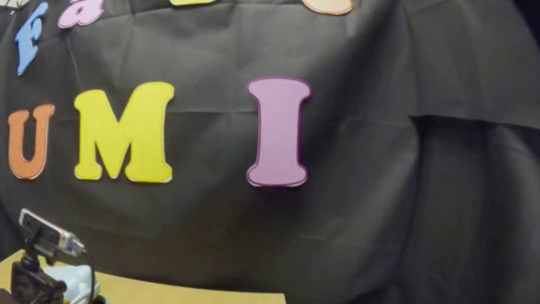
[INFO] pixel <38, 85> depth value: 837 millimetres
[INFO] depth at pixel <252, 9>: 806 millimetres
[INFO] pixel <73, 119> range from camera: 817 millimetres
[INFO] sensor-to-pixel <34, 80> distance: 839 millimetres
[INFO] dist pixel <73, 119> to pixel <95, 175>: 244 millimetres
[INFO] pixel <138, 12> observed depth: 818 millimetres
